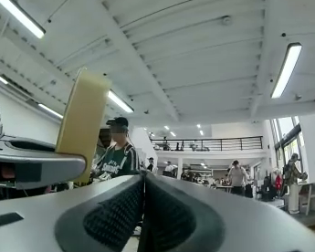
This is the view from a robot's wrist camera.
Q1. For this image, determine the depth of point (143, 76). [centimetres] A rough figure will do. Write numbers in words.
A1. Two hundred fifty-seven centimetres.

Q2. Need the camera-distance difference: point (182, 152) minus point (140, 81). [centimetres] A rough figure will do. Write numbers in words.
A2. Three hundred two centimetres.

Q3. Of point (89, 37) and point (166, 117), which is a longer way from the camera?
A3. Point (166, 117).

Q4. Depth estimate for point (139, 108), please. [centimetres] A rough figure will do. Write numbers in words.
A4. Four hundred fourteen centimetres.

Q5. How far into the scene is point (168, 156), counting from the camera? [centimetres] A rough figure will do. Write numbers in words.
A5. Five hundred ninety-four centimetres.

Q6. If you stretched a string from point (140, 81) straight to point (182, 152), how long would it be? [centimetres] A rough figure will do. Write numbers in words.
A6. Three hundred ninety-seven centimetres.

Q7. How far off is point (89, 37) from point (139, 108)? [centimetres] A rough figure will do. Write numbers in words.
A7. Two hundred fifty-one centimetres.

